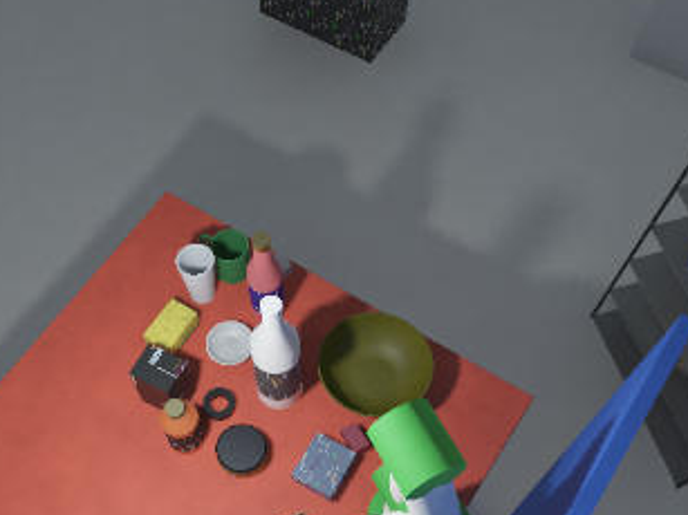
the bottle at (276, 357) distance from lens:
1.22 m.
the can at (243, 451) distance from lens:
1.30 m.
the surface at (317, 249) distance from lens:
2.54 m.
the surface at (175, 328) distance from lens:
1.41 m.
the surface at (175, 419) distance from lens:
1.24 m.
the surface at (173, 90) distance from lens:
2.87 m.
